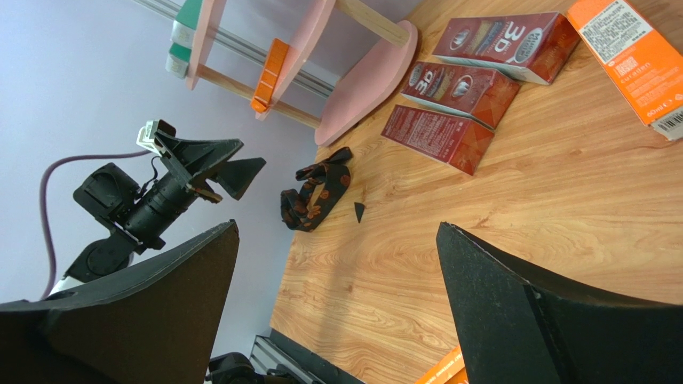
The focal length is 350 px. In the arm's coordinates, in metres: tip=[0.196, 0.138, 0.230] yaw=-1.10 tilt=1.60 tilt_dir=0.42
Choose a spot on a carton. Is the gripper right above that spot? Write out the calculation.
Carton: at (523, 44)
Spot straight below the gripper: (615, 331)
Error right in the picture ~ 0.071 m, ignoring height (the point only appears left of the landing spot because of the viewpoint)
Error up in the picture ~ 0.260 m
Picture right, in the arm's axes = (cos(yaw), sin(yaw)) = (cos(-1.10), sin(-1.10)) = (0.454, -0.891)
Picture up, in the arm's axes = (-sin(yaw), cos(yaw)) = (0.891, 0.454)
Move = error right * picture right + error up * picture up = 0.071 * (0.454, -0.891) + 0.260 * (0.891, 0.454) = (0.264, 0.055) m
Goal = tip + move = (0.196, 0.138) + (0.264, 0.055) = (0.460, 0.193) m
Length of the move = sqrt(0.264**2 + 0.055**2) = 0.270 m
Lined up (within 0.02 m)? 0.270 >= 0.02, so no
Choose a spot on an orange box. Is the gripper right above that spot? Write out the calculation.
Orange box: at (641, 62)
Spot straight below the gripper: (615, 331)
Error right in the picture ~ 0.118 m
Error up in the picture ~ 0.149 m
Picture right, in the arm's axes = (cos(yaw), sin(yaw)) = (cos(-1.10), sin(-1.10)) = (0.454, -0.891)
Picture up, in the arm's axes = (-sin(yaw), cos(yaw)) = (0.891, 0.454)
Move = error right * picture right + error up * picture up = 0.118 * (0.454, -0.891) + 0.149 * (0.891, 0.454) = (0.186, -0.037) m
Goal = tip + move = (0.196, 0.138) + (0.186, -0.037) = (0.382, 0.101) m
Length of the move = sqrt(0.186**2 + (-0.037)**2) = 0.190 m
Lined up (within 0.02 m)? 0.190 >= 0.02, so no
